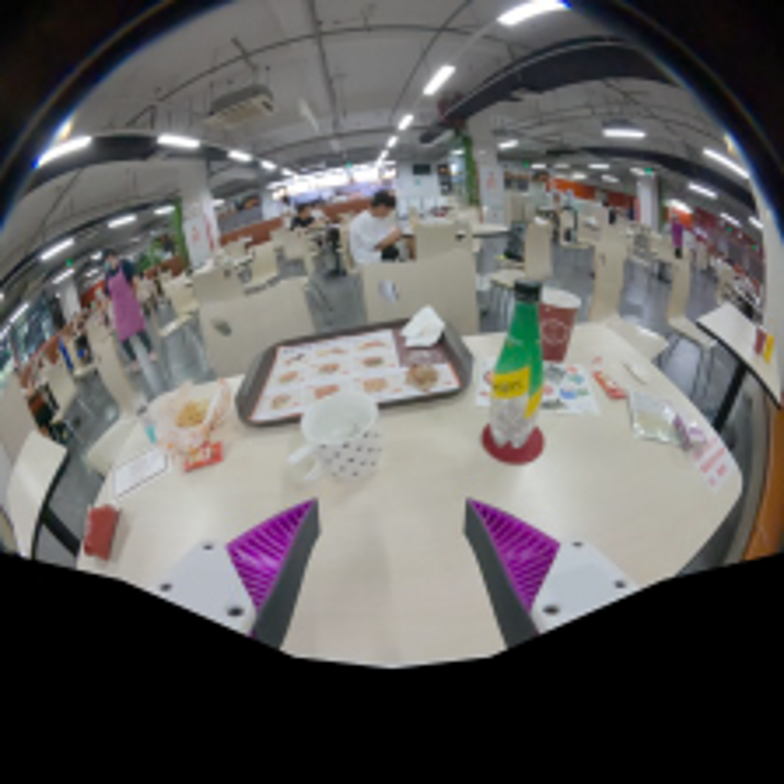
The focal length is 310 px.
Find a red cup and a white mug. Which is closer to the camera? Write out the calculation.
Red cup: pixel (558, 309), depth: about 45.9 cm
White mug: pixel (344, 446), depth: about 31.7 cm
Compare the depths: 31.7 < 45.9
Closer: white mug
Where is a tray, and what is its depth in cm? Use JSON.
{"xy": [456, 351], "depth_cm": 53.9}
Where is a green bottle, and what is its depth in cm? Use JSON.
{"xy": [519, 379], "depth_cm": 31.5}
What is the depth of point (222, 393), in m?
0.483
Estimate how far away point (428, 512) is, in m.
0.322
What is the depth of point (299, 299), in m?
0.797
